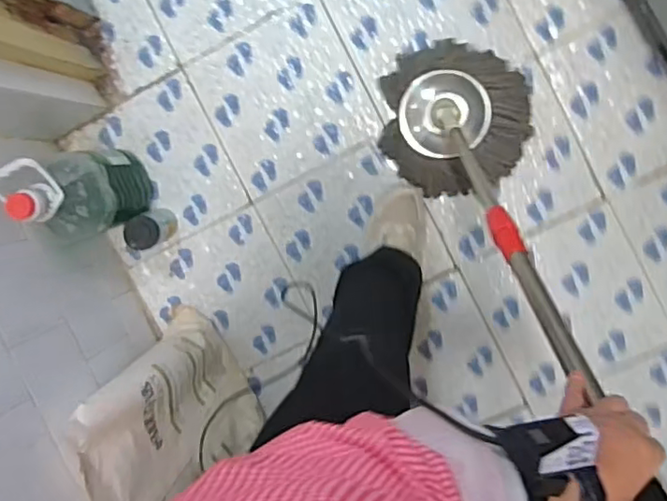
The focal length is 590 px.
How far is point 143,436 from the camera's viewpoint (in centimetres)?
96.5

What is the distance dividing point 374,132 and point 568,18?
0.417 meters

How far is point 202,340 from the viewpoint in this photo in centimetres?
113.4

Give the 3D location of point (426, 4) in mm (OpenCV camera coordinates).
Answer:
(179, -477, 1132)

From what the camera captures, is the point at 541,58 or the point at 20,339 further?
the point at 541,58

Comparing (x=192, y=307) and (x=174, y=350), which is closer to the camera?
(x=174, y=350)

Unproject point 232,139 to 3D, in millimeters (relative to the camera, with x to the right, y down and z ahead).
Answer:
(-206, -225, 1188)

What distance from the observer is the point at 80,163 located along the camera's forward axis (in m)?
0.974

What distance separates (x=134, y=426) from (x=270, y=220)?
1.536ft

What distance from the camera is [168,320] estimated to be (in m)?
1.257

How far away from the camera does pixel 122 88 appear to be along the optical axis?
1201mm

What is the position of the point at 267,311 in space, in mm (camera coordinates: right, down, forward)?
(-140, 127, 1251)

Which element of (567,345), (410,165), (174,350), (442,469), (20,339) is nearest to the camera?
(442,469)

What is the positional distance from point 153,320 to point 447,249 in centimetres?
63.1

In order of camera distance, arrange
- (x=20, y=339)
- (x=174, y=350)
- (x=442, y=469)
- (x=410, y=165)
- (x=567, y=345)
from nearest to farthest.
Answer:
(x=442, y=469) < (x=567, y=345) < (x=20, y=339) < (x=174, y=350) < (x=410, y=165)

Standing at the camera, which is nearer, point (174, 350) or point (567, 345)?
point (567, 345)

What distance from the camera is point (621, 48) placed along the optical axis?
111.9 centimetres

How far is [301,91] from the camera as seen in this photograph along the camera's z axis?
3.835 feet

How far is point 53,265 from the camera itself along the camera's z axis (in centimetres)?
103.9

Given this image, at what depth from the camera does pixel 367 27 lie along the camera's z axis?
3.782 ft

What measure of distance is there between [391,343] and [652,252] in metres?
0.544

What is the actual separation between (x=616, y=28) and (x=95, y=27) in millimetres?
1022

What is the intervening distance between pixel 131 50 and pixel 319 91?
0.398m
